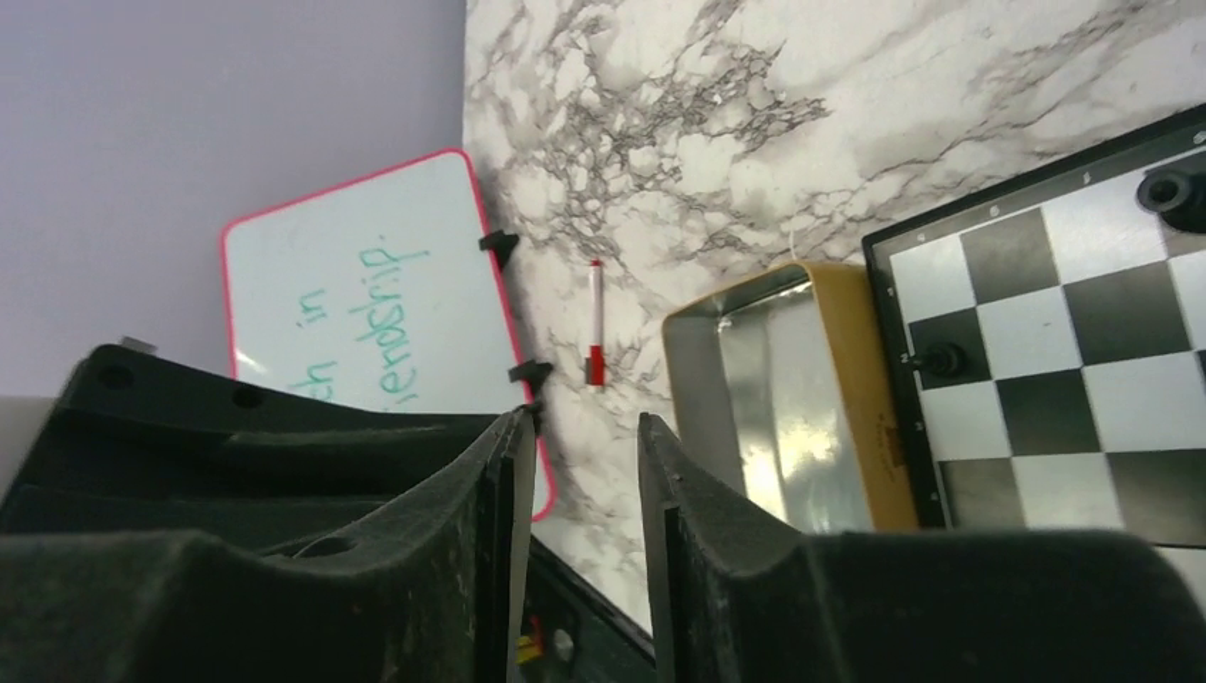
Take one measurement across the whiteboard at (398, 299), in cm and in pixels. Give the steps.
Real span ≈ 29.6 cm
Edge pixels: (229, 342), (499, 274)
Apparent span = √((499 - 229)² + (342 - 274)²) = 278 px
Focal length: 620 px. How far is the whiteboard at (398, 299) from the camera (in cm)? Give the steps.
Depth = focal length × real span / apparent span = 620 × 29.6 / 278 = 66.0 cm
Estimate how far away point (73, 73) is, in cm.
60.9
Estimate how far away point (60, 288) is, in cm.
62.5
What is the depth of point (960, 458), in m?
0.27
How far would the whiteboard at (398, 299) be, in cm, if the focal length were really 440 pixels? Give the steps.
Depth = focal length × real span / apparent span = 440 × 29.6 / 278 = 46.8 cm
